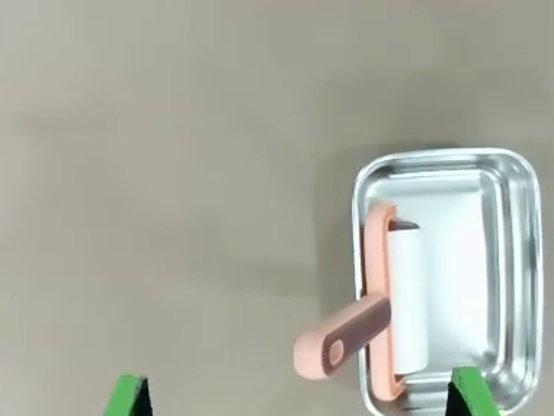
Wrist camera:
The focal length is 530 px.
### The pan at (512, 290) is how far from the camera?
approx. 369 millimetres

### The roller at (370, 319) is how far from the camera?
approx. 293 millimetres

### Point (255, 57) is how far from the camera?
approx. 399 millimetres

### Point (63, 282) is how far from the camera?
approx. 417 millimetres

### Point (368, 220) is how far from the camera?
approx. 337 millimetres

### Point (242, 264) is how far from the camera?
approx. 401 millimetres

